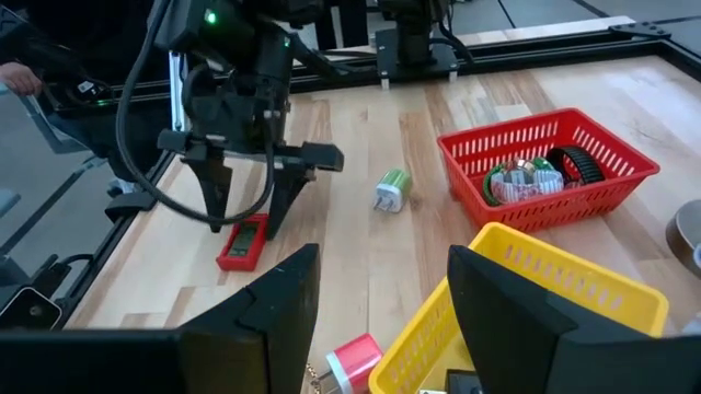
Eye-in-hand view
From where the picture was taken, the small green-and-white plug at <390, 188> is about 0.353 m away.
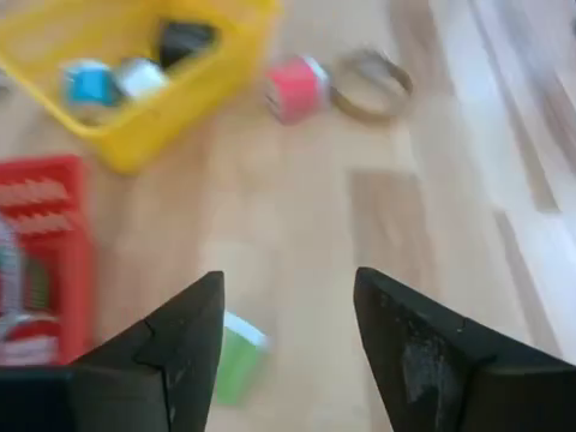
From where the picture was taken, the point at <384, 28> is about 0.339 m away.
